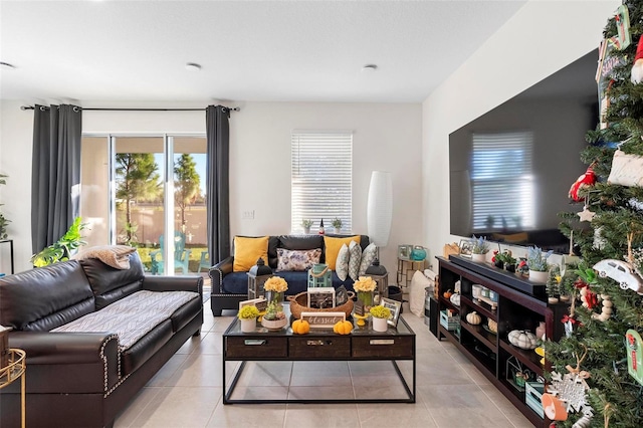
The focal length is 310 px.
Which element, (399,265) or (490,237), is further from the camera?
(399,265)

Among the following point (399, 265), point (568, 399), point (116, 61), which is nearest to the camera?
point (568, 399)

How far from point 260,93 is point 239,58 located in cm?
100

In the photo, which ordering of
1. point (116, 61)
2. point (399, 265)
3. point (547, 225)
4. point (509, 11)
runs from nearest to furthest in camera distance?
point (547, 225), point (509, 11), point (116, 61), point (399, 265)

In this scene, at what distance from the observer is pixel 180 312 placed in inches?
102

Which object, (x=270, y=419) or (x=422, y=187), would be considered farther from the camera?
(x=422, y=187)

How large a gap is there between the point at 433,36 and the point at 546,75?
1.06 metres

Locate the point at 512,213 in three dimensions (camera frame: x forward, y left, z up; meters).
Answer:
(2.25, -1.41, 0.00)

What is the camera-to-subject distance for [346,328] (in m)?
2.05

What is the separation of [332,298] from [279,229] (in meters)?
2.42

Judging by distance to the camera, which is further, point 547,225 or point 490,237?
point 490,237

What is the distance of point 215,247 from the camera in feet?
14.3

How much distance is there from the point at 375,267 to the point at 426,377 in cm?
91

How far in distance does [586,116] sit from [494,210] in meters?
0.95

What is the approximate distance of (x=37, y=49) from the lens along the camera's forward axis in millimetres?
3029

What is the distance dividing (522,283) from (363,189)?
298 cm

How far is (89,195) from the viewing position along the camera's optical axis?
15.1 feet

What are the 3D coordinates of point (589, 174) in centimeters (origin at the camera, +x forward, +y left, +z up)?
(131, -114, 17)

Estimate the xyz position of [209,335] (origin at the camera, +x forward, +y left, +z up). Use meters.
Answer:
(3.21, 1.17, -1.27)

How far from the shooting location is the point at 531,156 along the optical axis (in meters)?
2.06

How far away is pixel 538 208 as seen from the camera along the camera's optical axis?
6.61ft

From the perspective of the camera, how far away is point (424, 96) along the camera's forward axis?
4.32 m

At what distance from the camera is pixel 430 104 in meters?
4.24
